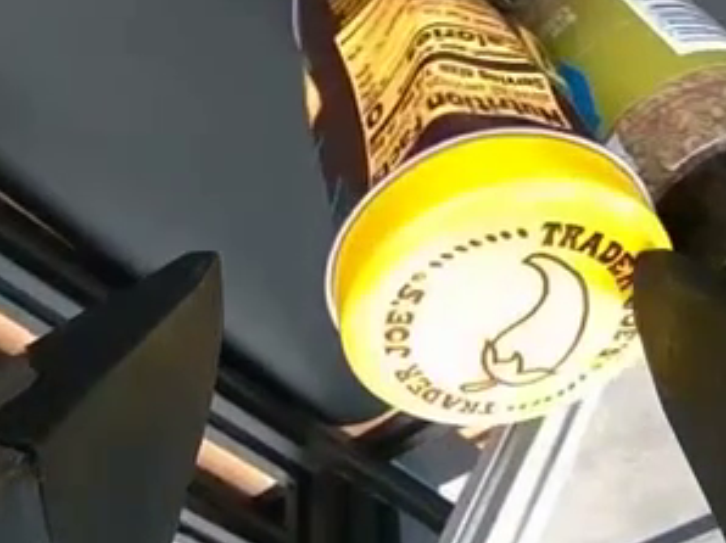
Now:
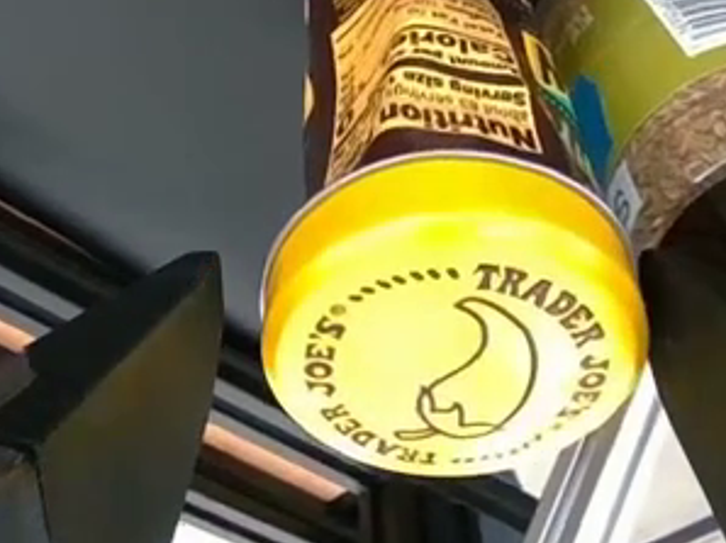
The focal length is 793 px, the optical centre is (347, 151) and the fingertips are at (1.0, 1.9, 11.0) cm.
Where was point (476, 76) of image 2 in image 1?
[499, 66]
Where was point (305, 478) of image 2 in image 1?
[235, 470]
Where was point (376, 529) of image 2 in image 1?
[302, 525]
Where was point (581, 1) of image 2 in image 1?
[562, 3]
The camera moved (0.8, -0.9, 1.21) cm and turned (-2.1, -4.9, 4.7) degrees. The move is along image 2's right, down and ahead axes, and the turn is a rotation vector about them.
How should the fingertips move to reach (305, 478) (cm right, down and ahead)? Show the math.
Same point in image 1: (235, 470)
Lens distortion: small
Without the rotation = (235, 470) rotated by (2.1, 4.9, -4.7) degrees = (329, 440)
Parallax in y = 440 − 478 = -38 px
Pixels from centre = 440 − 151 = 289 px
Depth = (focal length × move down − pixels from centre × move ahead) ÷ parallax = (793 × (-0.9) − 289 × 1.21) ÷ (-38) = (-713.7 − 349.69) ÷ (-38) = -1063.39 ÷ (-38) = 28.0 cm
Right of the camera = (x − centre x) × depth ÷ focal length = (305 − 347) × 28.0 ÷ 793 = -1.5 cm
Down from the camera = (y − centre y) × depth ÷ focal length = (478 − 151) × 28.0 ÷ 793 = 11.5 cm
From the fingertips = (right, down, depth) − fingertips = (-1.5, 11.5, 28.0) − (1.0, 1.9, 11.0) = (-2.5, 9.6, 17.0) cm
Would the fingertips close on that exact spot? no
